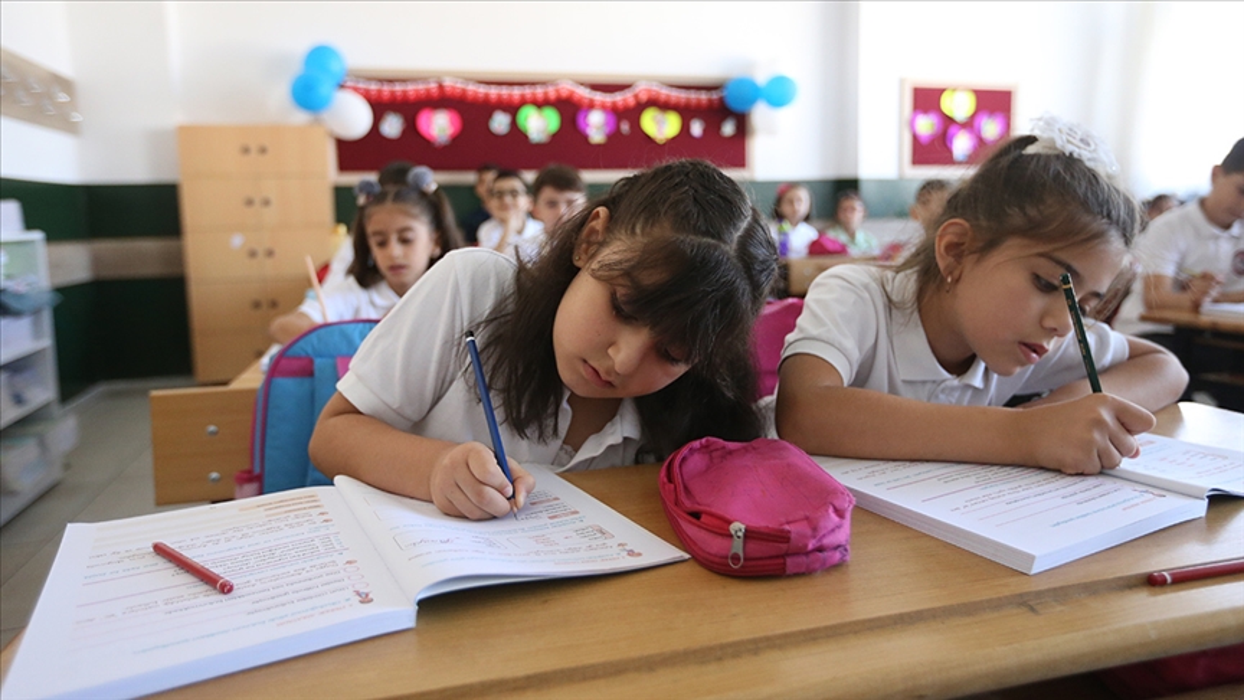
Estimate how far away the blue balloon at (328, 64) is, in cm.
483.2
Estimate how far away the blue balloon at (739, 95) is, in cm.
568.8
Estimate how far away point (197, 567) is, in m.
0.551
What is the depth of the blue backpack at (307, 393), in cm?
121.5
